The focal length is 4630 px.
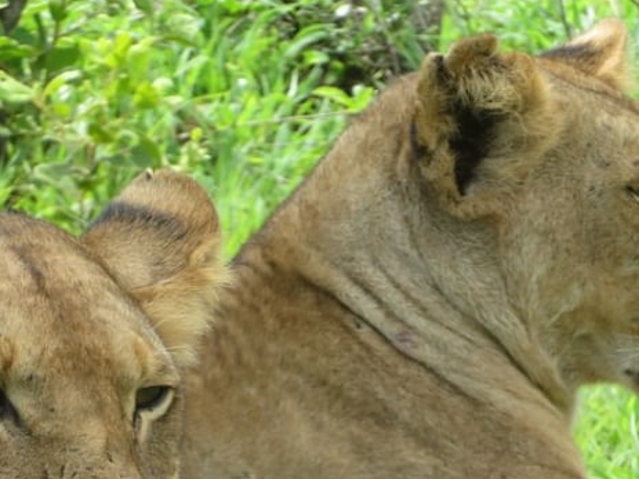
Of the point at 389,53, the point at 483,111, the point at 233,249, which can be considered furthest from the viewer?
the point at 389,53

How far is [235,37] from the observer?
13784 millimetres

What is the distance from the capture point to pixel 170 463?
6375 mm

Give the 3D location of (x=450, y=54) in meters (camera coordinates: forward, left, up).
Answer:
(7.79, -0.22, 0.31)

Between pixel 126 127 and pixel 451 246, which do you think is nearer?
pixel 451 246

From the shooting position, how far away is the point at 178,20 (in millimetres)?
12736

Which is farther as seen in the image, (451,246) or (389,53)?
(389,53)

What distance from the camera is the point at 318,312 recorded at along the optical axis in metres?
8.16

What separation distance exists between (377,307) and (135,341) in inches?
79.0

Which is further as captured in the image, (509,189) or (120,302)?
(509,189)

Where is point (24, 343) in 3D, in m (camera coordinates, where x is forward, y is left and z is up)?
(5.94, 0.38, -0.13)

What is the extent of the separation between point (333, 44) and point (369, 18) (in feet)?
0.84

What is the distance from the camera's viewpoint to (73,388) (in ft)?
19.5

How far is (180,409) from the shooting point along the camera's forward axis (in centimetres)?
643

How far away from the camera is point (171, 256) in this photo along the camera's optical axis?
699 cm

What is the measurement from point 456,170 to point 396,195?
143 millimetres

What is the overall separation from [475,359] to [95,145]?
10.8ft

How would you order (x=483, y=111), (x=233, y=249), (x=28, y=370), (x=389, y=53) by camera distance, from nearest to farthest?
(x=28, y=370)
(x=483, y=111)
(x=233, y=249)
(x=389, y=53)

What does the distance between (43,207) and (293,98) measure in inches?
72.9

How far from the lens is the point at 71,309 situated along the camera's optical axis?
611 cm

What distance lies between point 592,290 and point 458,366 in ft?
0.95

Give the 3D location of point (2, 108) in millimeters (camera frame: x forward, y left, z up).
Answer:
(11830, 811, 335)

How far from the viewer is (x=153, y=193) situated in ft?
23.9
